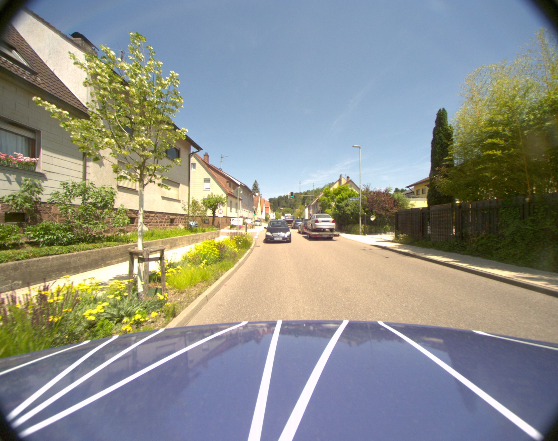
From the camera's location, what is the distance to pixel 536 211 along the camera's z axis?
212 inches

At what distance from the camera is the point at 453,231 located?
26.6ft

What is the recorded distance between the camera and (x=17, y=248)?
5.12m

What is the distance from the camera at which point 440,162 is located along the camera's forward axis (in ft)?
31.9

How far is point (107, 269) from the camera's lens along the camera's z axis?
6019mm

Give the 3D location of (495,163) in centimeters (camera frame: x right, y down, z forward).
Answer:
(708, -193, 644)

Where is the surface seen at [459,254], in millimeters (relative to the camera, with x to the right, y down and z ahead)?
(6901, 1224, 7544)

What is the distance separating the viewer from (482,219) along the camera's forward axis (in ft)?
22.6

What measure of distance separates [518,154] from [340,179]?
154ft

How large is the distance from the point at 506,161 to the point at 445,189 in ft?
6.76

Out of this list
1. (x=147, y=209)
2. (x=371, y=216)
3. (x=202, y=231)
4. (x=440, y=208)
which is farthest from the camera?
(x=371, y=216)

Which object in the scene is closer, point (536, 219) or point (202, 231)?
point (536, 219)

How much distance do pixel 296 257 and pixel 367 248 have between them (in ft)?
16.4

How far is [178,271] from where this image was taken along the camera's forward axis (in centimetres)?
494

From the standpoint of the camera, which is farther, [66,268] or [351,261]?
[351,261]

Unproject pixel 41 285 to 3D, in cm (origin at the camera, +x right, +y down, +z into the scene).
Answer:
(-532, 141, 438)

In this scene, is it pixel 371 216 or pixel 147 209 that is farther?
pixel 371 216

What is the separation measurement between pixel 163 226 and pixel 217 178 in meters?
15.9

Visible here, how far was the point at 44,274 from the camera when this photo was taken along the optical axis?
174 inches

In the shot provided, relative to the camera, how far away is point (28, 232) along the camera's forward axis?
20.4 feet

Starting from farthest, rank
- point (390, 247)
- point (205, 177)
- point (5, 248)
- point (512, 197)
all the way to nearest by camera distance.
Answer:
point (205, 177), point (390, 247), point (512, 197), point (5, 248)

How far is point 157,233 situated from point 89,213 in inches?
129

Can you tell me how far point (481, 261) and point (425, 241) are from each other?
283 centimetres
